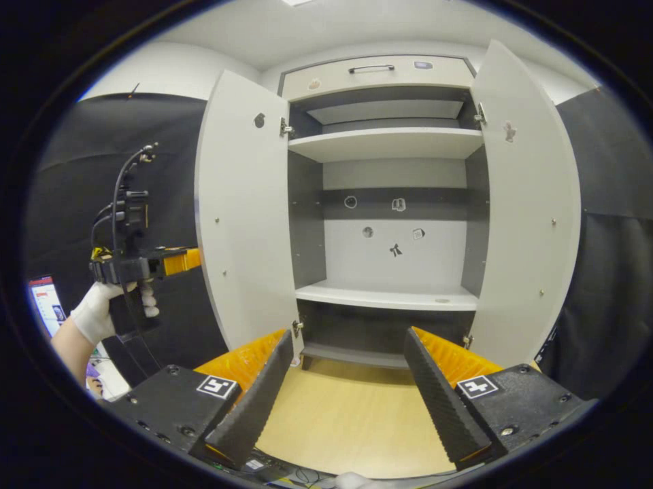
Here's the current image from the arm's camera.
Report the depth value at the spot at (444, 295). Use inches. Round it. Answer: Around 21 inches.
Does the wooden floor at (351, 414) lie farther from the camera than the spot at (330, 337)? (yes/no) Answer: no
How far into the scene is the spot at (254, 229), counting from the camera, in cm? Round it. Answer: It's 42 centimeters away.
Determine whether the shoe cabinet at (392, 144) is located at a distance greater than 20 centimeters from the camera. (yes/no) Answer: yes
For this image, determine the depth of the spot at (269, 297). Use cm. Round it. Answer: 47 centimeters, roughly.
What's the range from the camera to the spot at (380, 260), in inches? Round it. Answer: 29 inches or so.
